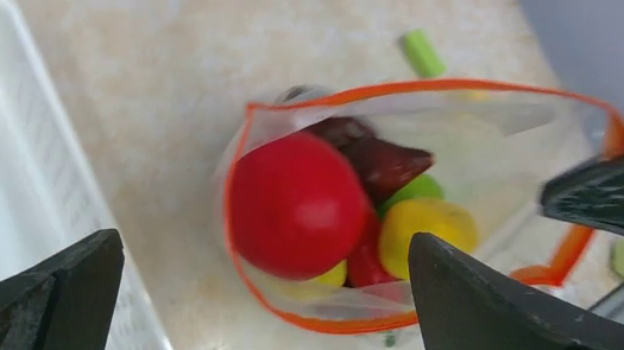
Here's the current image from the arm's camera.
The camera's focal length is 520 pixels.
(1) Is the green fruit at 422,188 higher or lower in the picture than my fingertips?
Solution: Higher.
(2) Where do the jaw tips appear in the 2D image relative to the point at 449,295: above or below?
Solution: Above.
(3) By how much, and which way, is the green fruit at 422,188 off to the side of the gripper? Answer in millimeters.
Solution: 98 millimeters right.
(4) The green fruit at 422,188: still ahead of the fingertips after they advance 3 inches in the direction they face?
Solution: Yep.
